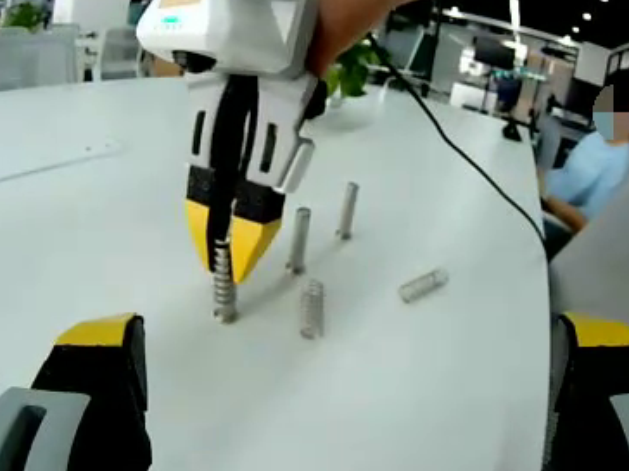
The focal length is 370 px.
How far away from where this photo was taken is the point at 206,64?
0.477ft

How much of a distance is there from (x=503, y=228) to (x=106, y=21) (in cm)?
598.4

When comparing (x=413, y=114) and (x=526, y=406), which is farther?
(x=413, y=114)

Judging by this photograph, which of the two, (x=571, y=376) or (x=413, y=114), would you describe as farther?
(x=413, y=114)

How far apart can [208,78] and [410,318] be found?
0.224m

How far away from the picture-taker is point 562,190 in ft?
3.379

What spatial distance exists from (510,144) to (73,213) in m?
1.155

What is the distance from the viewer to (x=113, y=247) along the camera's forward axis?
286 mm

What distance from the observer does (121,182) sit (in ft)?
1.282

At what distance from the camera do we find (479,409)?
0.657 feet

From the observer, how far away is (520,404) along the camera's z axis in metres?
0.202

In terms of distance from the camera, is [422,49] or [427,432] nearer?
[427,432]

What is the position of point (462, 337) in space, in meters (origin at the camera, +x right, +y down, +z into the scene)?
(0.111, 0.083, 0.262)

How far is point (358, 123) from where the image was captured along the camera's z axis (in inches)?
35.05

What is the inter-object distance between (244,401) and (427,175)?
0.508m

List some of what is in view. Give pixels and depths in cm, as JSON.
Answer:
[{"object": "spring", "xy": [222, 264], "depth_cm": 21.9}]

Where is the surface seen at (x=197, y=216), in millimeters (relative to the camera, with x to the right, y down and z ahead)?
(-71, -10, 215)

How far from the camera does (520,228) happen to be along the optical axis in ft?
1.503
